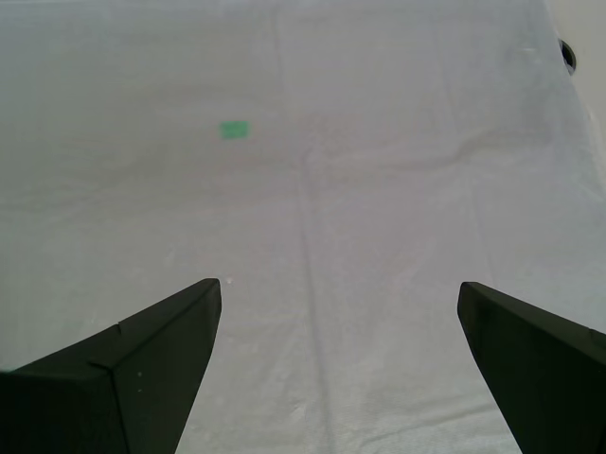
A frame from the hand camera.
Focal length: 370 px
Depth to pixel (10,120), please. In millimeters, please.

Roughly 352 millimeters from the viewpoint.

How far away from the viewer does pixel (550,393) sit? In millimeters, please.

It's roughly 71 millimeters from the lens.

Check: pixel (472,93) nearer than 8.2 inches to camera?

no

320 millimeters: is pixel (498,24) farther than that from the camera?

yes

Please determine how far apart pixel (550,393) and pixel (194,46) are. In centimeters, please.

I get 42.2 centimeters.

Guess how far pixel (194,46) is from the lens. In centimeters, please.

Depth: 38.5 centimeters.

